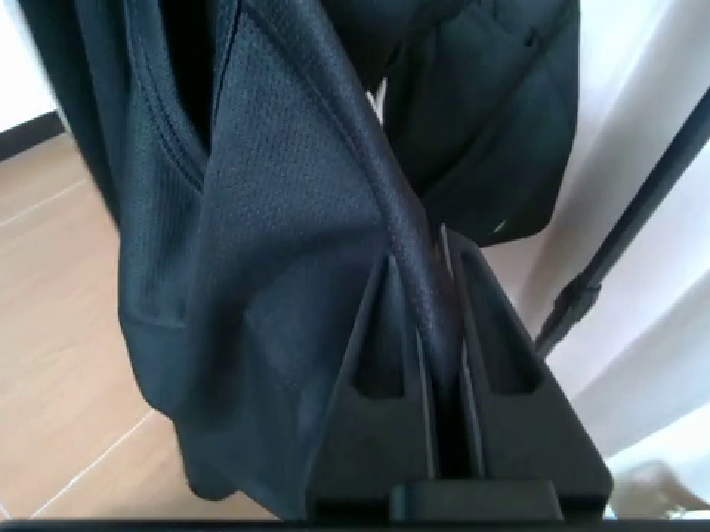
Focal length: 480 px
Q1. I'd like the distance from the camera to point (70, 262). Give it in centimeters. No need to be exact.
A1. approx. 138 cm

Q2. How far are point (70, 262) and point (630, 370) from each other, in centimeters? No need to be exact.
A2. approx. 140 cm

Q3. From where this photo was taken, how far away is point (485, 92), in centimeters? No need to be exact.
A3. approx. 49 cm

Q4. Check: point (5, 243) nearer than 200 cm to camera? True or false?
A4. true

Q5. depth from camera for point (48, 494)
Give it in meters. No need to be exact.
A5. approx. 1.03 m

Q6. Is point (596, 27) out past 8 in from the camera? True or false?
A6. true

